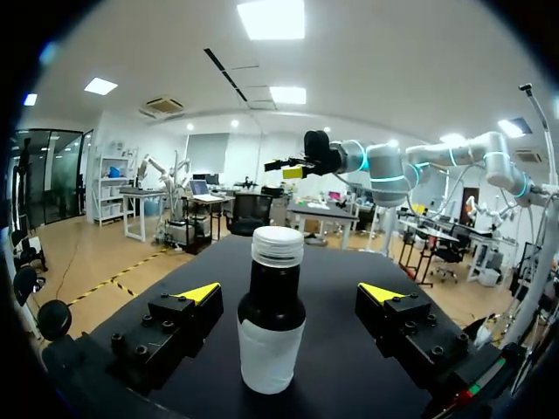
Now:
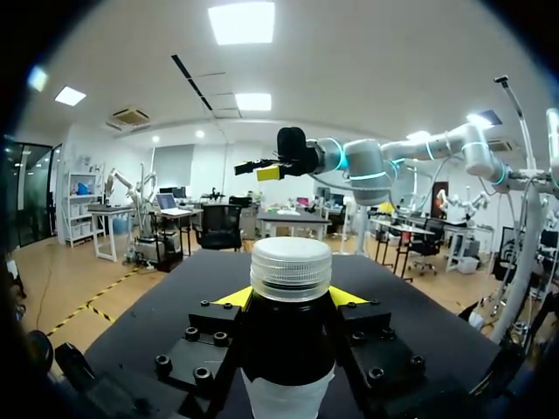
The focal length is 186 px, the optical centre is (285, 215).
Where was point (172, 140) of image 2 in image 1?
[207, 129]
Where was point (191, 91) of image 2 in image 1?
[226, 82]
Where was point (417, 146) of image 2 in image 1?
[441, 151]
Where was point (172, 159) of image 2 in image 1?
[206, 146]
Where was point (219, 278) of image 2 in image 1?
[244, 261]
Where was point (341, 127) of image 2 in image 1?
[375, 124]
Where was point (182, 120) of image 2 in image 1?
[217, 110]
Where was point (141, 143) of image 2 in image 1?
[175, 130]
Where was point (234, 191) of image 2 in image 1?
[267, 181]
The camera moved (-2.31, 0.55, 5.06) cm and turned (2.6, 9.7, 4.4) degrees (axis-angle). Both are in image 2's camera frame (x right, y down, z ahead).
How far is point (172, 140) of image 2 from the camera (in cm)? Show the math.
Same point in image 1: (207, 129)
Lens distortion: too large to triangulate
Estimated depth ≈ 345.9 cm
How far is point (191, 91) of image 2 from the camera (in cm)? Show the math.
Same point in image 1: (226, 82)
Lens distortion: too large to triangulate
Estimated depth ≈ 183.1 cm
